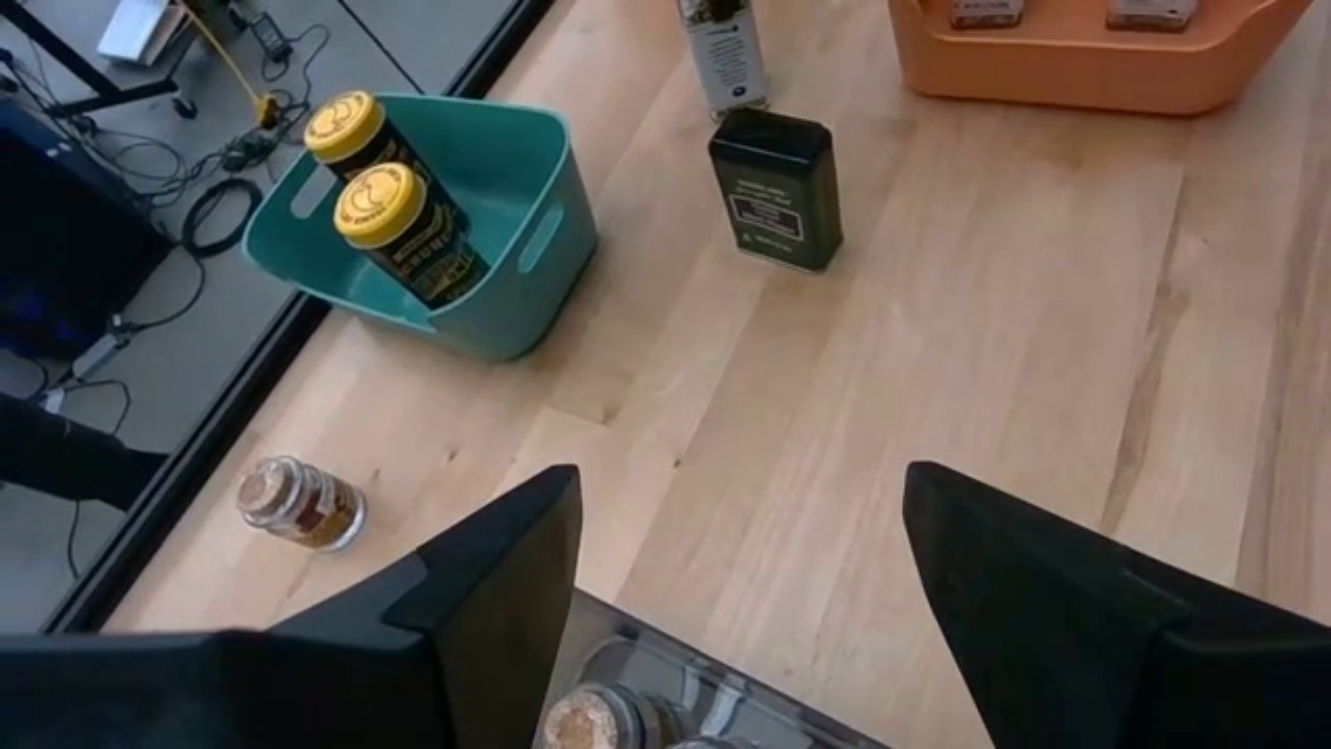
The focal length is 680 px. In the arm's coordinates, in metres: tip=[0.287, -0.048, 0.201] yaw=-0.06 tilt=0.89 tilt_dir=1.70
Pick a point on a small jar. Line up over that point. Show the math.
Small jar: at (298, 502)
Spot straight below the gripper: (807, 662)
Gap right in the picture ≈ -0.256 m
Gap up in the picture ≈ 0.080 m
Picture right, in the arm's axes = (cos(yaw), sin(yaw)) = (cos(-0.06), sin(-0.06)) = (0.998, -0.060)
Picture up, in the arm's axes = (-sin(yaw), cos(yaw)) = (0.060, 0.998)
Move = gap right × picture right + gap up × picture up = -0.256 × (0.998, -0.060) + 0.080 × (0.060, 0.998) = (-0.251, 0.095) m
Target = tip + move = (0.287, -0.048) + (-0.251, 0.095) = (0.036, 0.047) m
Length of the move = √((-0.251)² + 0.095²) = 0.268 m
Already lined up (within 0.02 m)? 0.268 ≥ 0.02, so no
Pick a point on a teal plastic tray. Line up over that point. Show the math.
Teal plastic tray: at (491, 146)
Spot straight below the gripper: (807, 662)
Gap right in the picture ≈ -0.171 m
Gap up in the picture ≈ 0.311 m
Picture right, in the arm's axes = (cos(yaw), sin(yaw)) = (cos(-0.06), sin(-0.06)) = (0.998, -0.060)
Picture up, in the arm's axes = (-sin(yaw), cos(yaw)) = (0.060, 0.998)
Move = gap right × picture right + gap up × picture up = -0.171 × (0.998, -0.060) + 0.311 × (0.060, 0.998) = (-0.152, 0.321) m
Target = tip + move = (0.287, -0.048) + (-0.152, 0.321) = (0.135, 0.273) m
Length of the move = √((-0.152)² + 0.321²) = 0.355 m
Already lined up (within 0.02 m)? 0.355 ≥ 0.02, so no
